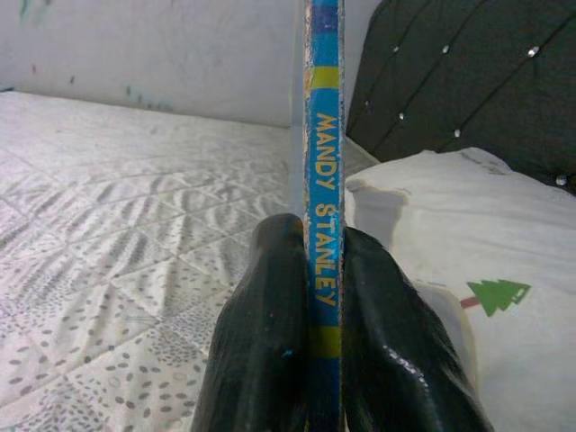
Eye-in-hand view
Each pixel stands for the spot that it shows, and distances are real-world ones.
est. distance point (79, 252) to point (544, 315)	52.3 cm
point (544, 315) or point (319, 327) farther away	Point (544, 315)
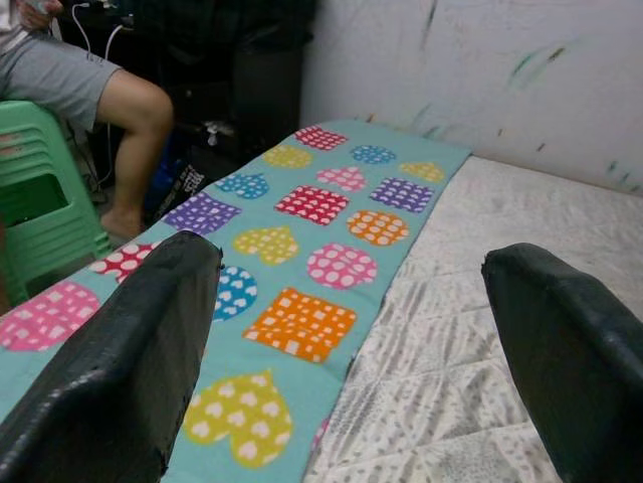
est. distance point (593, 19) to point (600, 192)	42.6 cm
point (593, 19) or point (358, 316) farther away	Point (593, 19)
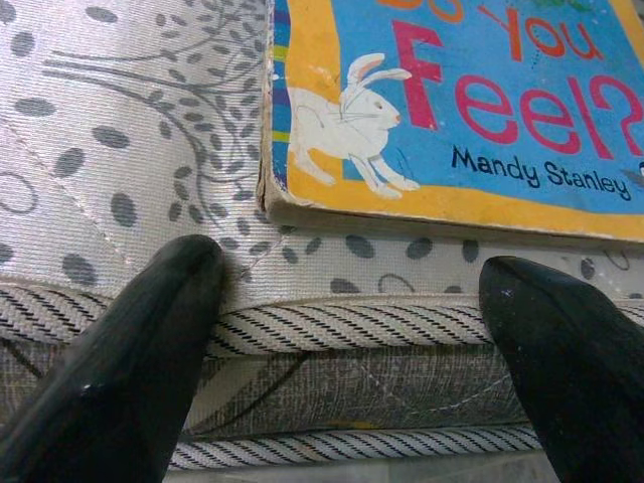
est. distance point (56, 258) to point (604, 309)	10.9 cm
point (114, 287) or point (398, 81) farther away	Point (398, 81)
